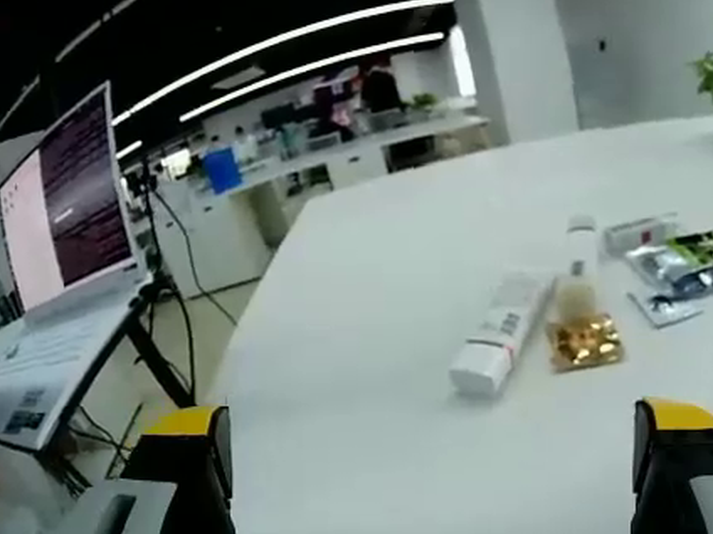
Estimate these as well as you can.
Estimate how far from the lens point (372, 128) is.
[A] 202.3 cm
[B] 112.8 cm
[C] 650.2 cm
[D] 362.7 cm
D
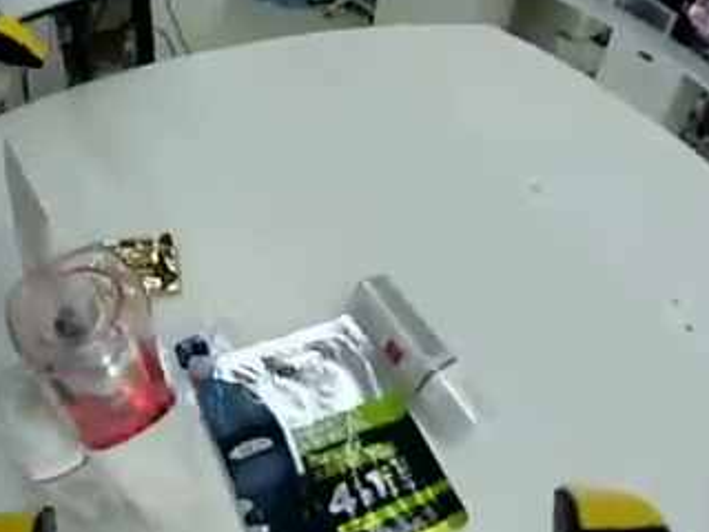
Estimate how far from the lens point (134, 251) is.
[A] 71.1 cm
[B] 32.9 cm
B
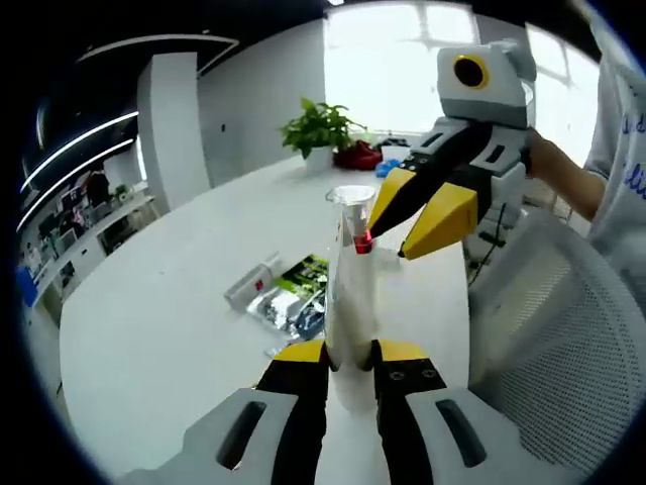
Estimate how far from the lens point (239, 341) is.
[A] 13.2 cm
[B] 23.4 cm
B
